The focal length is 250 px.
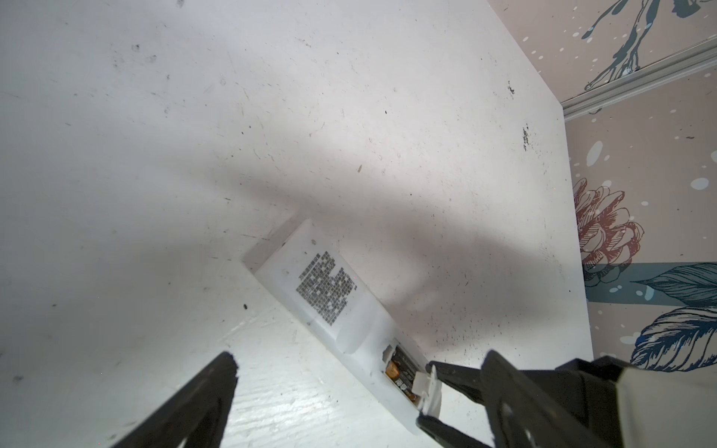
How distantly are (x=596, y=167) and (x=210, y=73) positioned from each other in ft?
2.92

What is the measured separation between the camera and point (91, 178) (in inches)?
4.82

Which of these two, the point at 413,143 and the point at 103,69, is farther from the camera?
the point at 413,143

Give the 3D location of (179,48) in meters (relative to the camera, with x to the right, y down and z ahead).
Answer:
(-0.108, -0.097, 0.153)

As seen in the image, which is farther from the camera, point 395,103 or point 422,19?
point 422,19

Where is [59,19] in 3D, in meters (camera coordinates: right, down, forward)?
(-0.146, -0.091, 0.123)

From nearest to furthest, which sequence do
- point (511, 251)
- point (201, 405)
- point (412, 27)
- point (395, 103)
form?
1. point (201, 405)
2. point (395, 103)
3. point (412, 27)
4. point (511, 251)

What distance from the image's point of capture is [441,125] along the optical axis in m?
0.32

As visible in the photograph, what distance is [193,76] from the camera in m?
0.16

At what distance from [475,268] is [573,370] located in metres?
0.17

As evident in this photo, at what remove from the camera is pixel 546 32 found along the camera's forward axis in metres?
0.56

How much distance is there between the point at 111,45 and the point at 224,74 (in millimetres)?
54

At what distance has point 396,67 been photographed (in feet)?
0.92

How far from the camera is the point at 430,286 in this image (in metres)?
0.26

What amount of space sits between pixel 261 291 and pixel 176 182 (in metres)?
0.08

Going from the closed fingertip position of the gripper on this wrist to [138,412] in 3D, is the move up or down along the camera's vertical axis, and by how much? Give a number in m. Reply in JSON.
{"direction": "down", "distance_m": 0.036}

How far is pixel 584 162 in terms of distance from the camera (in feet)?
2.27

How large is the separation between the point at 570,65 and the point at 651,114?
0.704 feet

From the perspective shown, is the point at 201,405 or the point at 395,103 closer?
the point at 201,405

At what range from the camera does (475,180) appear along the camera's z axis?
13.76 inches

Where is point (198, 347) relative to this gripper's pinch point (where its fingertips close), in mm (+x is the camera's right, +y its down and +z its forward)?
(-86, 15, 44)

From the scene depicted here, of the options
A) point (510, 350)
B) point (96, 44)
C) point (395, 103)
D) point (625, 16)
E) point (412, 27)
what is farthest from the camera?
point (625, 16)

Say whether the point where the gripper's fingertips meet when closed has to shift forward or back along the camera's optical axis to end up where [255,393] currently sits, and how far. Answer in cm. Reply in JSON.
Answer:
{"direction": "forward", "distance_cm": 5.7}

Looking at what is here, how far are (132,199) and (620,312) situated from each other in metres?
0.87

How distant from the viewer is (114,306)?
121 millimetres

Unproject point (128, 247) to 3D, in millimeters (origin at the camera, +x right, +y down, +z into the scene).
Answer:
(-115, 14, 127)

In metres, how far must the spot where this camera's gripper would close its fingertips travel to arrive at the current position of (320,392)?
0.10
